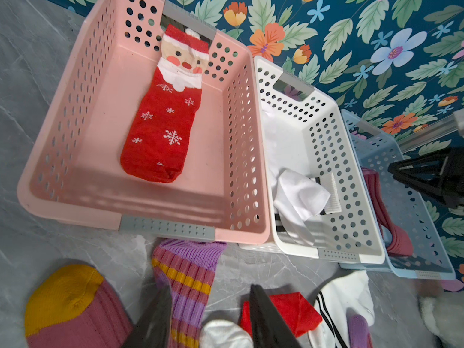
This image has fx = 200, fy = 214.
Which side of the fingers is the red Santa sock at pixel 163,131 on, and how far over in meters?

Left 0.071 metres.

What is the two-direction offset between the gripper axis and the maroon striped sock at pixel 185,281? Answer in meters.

Left 0.033 metres, down 0.109 metres.

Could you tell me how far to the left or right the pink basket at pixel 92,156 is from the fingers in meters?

Left 0.142 metres.

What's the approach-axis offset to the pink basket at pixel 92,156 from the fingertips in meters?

0.160 metres.

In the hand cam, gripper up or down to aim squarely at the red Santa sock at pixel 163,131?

Up.

